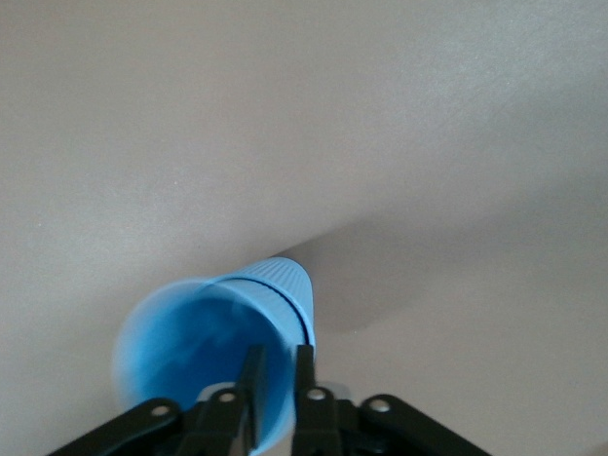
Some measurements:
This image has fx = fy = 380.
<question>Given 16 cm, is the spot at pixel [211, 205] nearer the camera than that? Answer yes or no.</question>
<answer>No.</answer>
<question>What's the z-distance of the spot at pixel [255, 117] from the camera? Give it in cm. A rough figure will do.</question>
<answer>30 cm.</answer>
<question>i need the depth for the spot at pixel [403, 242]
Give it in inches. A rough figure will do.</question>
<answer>12 in.</answer>
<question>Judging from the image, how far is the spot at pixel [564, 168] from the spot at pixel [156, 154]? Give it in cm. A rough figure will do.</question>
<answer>32 cm.</answer>
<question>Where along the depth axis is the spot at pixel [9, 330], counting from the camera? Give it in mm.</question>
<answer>354 mm.</answer>
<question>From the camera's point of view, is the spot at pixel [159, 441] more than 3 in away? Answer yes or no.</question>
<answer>Yes.</answer>
